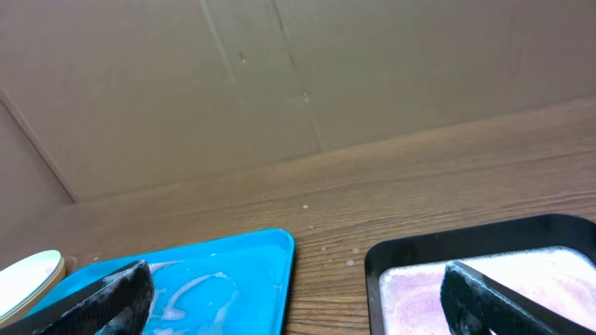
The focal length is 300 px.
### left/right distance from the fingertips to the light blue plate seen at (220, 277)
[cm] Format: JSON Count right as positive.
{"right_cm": -10.0}

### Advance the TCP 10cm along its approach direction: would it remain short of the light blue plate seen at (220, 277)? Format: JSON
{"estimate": true}

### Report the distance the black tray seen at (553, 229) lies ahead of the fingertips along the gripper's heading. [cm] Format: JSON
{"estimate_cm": 14.6}

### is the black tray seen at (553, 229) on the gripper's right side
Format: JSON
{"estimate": true}

